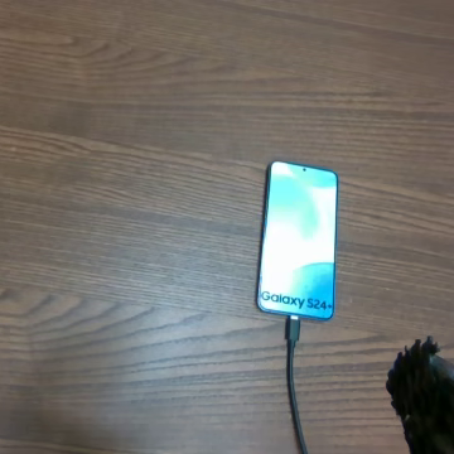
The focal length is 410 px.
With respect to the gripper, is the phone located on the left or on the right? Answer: It's right for the phone.
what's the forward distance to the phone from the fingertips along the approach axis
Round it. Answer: Approximately 0.30 m.
